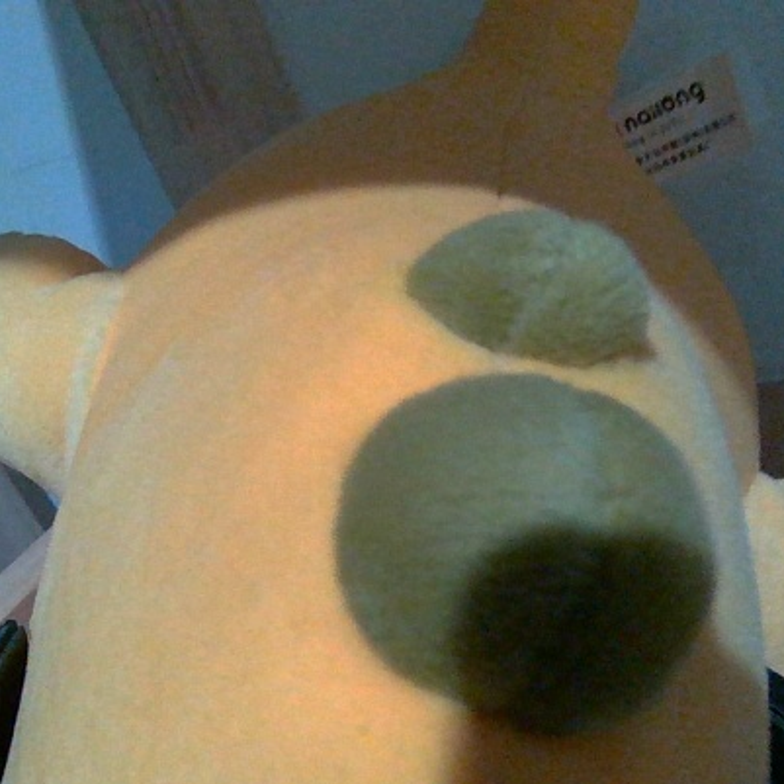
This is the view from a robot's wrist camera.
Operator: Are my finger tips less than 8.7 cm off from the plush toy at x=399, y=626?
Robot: yes
